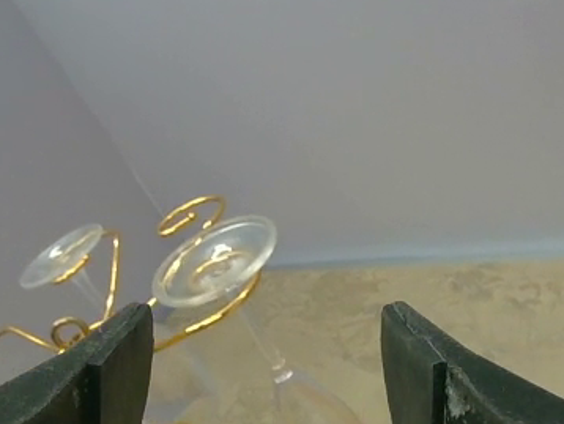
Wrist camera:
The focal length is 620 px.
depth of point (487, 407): 8.2 centimetres
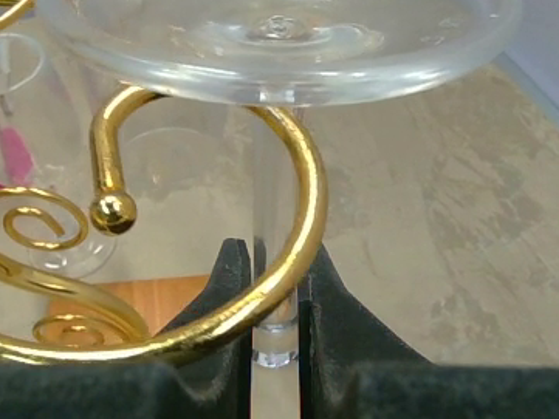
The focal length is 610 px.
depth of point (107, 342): 27.8 centimetres
